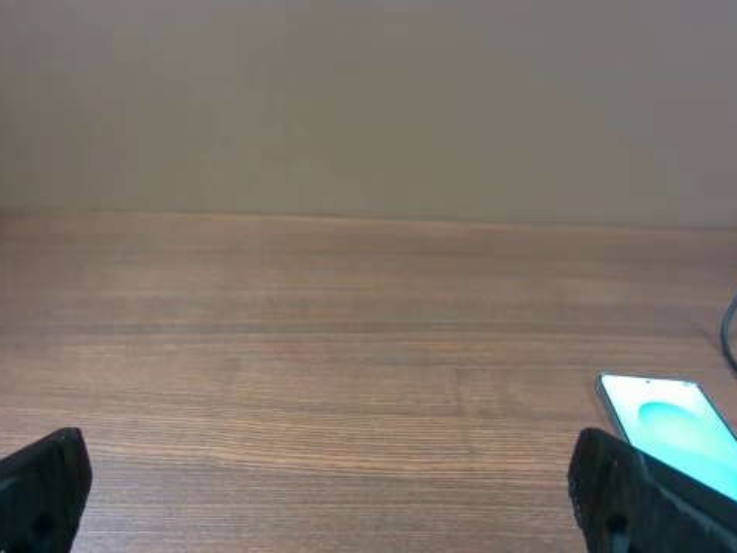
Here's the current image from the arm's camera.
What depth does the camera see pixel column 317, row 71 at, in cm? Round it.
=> 55cm.
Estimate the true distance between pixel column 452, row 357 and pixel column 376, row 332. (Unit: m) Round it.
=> 0.07m.
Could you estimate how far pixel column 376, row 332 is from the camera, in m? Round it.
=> 0.42m.
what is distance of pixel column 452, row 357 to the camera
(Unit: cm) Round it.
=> 40cm.
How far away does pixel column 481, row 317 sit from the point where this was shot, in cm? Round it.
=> 45cm.
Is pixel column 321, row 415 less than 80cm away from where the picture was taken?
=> Yes.
